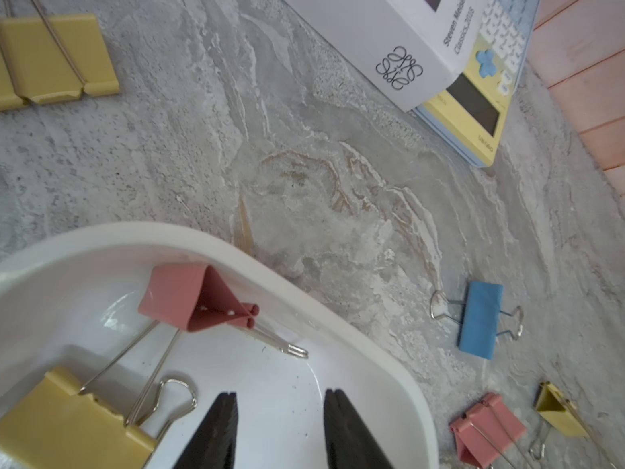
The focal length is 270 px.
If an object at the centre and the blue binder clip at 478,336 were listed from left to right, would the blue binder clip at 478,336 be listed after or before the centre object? after
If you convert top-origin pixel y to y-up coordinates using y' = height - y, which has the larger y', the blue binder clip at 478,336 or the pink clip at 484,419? the blue binder clip
